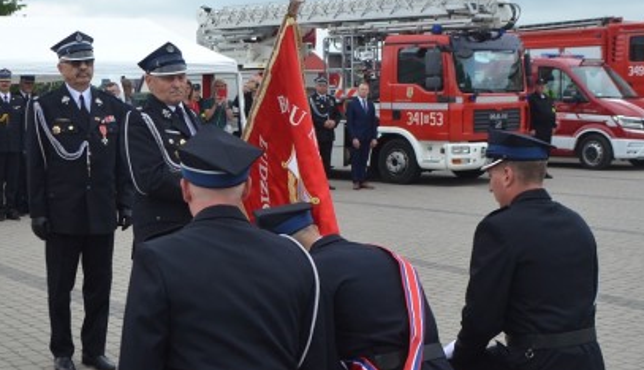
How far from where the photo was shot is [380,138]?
22.6m

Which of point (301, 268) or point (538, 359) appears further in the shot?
point (538, 359)

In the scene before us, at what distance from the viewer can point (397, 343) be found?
4286mm

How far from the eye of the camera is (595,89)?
24910 millimetres

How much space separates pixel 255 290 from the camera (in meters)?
3.41

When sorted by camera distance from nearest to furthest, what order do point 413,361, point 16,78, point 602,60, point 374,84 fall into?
1. point 413,361
2. point 16,78
3. point 374,84
4. point 602,60

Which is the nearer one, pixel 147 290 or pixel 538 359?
pixel 147 290

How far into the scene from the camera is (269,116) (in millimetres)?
6199

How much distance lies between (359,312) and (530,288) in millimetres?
911

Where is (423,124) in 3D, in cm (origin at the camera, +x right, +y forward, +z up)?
(183, 2153, 110)

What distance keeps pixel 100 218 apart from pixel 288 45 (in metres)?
2.10

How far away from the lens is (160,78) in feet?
22.4

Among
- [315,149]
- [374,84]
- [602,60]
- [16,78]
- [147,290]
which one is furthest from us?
[602,60]

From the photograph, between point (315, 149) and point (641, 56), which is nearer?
point (315, 149)

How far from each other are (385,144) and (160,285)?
63.3 ft

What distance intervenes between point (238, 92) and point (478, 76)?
4349mm

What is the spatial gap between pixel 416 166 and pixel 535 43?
766cm

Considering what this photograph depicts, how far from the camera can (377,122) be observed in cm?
2156

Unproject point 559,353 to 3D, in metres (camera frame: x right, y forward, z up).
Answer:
(0.96, 4.84, -0.69)

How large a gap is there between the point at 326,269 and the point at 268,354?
2.84ft

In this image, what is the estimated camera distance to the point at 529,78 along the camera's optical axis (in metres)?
22.2

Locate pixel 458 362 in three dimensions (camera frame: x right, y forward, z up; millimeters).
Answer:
(581, 5054, -764)

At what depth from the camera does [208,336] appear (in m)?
3.38
